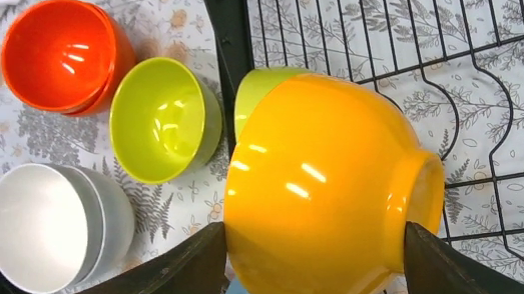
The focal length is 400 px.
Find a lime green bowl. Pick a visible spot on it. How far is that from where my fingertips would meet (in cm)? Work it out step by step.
Where the fingertips would meet: pixel (315, 232), depth: about 14.9 cm
Lime green bowl: pixel (165, 119), depth: about 39.3 cm
Ahead = object depth - fingertip depth = 39.3 - 14.9 = 24.4 cm
Right of the fingertips: about -15.2 cm
Down from the fingertips: about -8.1 cm
Distance = sqrt(ahead^2 + right^2 + down^2) = sqrt(24.4^2 + (-15.2)^2 + (-8.1)^2) = 29.9 cm
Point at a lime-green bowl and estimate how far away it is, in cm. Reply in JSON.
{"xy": [259, 82], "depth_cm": 24.3}
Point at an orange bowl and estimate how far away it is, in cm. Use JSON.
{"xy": [56, 56], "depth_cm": 39.4}
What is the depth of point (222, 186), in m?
0.38
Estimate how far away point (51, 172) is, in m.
0.36
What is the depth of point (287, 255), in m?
0.13
